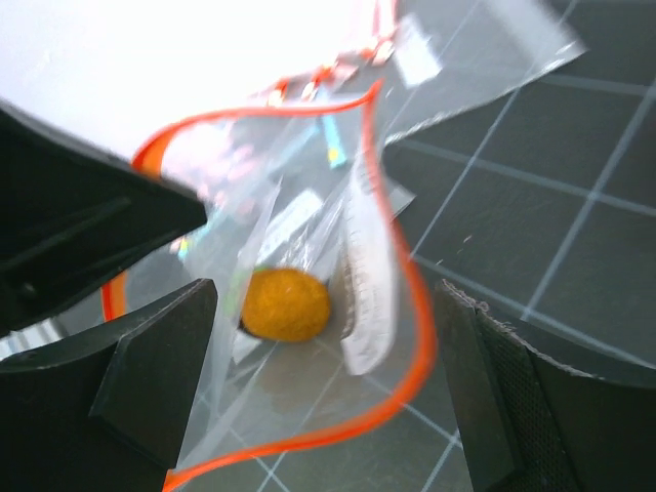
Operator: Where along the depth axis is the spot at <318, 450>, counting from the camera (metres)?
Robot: Approximately 0.315m.
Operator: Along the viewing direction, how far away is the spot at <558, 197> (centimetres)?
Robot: 32.3cm.
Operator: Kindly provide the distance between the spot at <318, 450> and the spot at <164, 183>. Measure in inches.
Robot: I get 9.8in.
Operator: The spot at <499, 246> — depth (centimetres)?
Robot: Roughly 32.6cm.
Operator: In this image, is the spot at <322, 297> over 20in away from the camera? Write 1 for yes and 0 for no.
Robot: 0
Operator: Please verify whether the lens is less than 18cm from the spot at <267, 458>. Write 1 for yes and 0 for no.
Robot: 0
